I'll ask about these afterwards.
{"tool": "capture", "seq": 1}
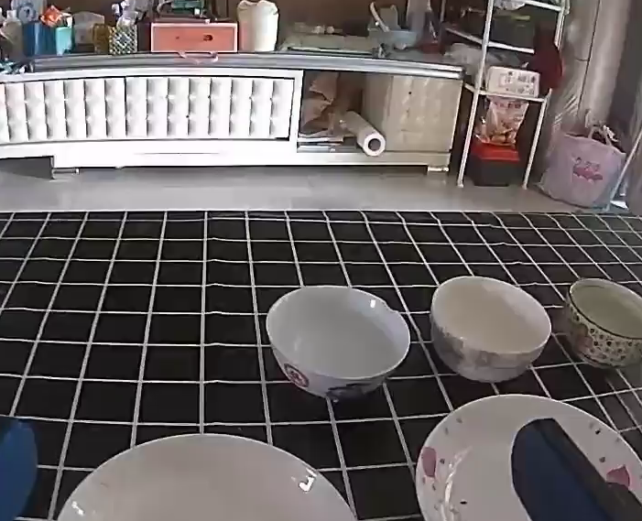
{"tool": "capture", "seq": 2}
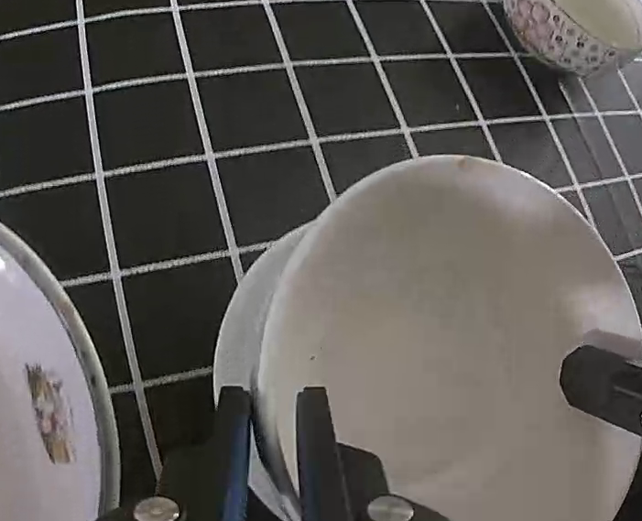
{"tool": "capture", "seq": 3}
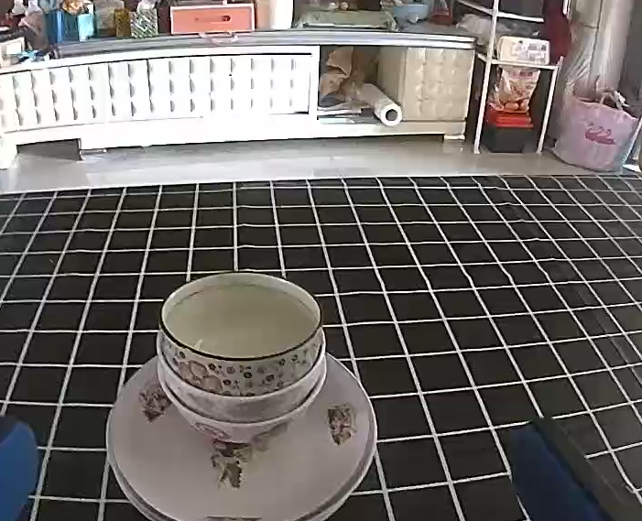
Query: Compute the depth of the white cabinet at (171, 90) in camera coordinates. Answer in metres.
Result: 1.714
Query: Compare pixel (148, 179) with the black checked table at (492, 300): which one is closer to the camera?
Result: black checked table at (492, 300)
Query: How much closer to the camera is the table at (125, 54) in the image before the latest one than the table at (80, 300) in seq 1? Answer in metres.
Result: 0.231
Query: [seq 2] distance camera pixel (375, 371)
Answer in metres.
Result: 0.146
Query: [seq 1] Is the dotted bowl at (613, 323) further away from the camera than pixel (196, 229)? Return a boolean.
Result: false
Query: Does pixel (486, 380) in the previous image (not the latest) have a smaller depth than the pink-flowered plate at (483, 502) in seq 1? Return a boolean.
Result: true
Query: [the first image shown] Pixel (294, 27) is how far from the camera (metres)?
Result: 1.749
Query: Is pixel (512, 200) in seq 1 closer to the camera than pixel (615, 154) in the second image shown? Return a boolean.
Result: false
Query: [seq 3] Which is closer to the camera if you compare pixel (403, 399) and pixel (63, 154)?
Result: pixel (403, 399)
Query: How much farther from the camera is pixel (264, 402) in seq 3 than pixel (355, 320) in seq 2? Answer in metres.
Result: 0.173
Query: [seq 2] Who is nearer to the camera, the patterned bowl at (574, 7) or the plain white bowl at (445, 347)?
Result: plain white bowl
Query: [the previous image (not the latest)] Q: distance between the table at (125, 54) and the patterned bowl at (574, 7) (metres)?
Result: 0.281
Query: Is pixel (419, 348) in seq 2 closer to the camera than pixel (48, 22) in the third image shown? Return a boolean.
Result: true
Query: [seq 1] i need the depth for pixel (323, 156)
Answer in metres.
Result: 1.880
